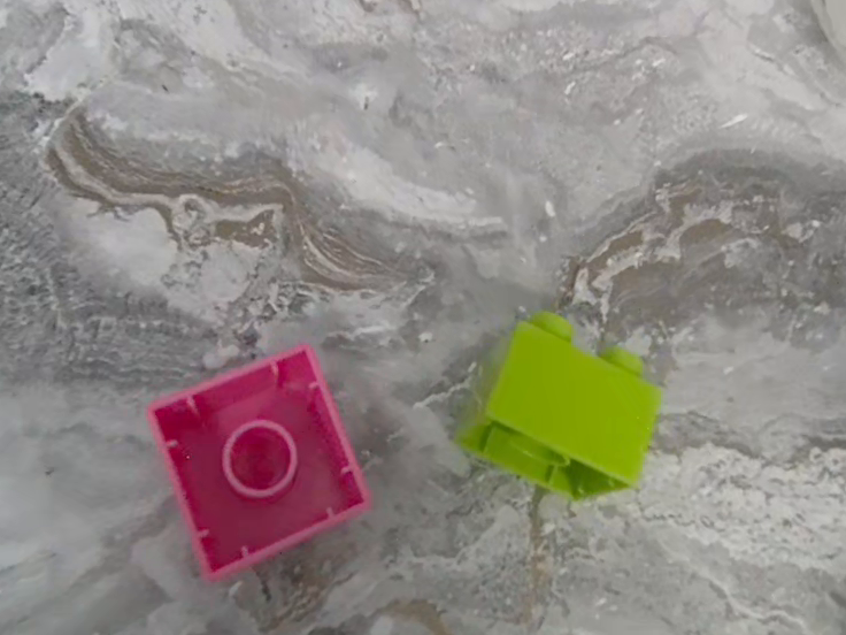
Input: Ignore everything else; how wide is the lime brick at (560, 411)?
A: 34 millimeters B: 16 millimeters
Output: A
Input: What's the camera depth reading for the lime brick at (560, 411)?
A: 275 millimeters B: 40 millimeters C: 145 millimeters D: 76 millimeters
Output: C
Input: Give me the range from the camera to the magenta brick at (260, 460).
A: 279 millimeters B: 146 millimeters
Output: B
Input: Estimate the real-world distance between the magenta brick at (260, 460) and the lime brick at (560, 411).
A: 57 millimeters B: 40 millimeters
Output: A
